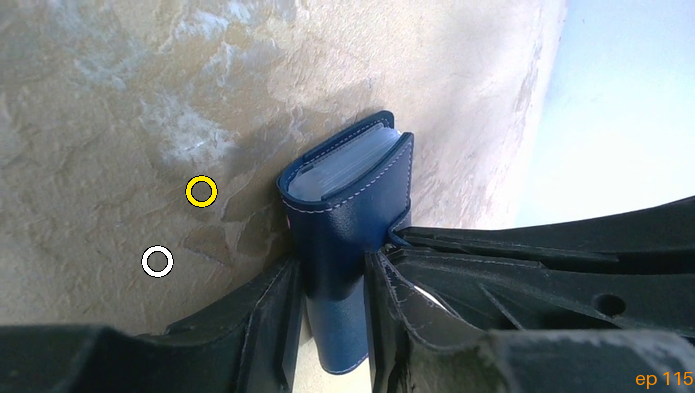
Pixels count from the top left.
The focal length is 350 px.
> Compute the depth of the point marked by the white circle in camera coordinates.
approx. 10.2 centimetres
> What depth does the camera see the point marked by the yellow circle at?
approx. 10.7 centimetres
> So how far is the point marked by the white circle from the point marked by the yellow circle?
approx. 2.3 centimetres
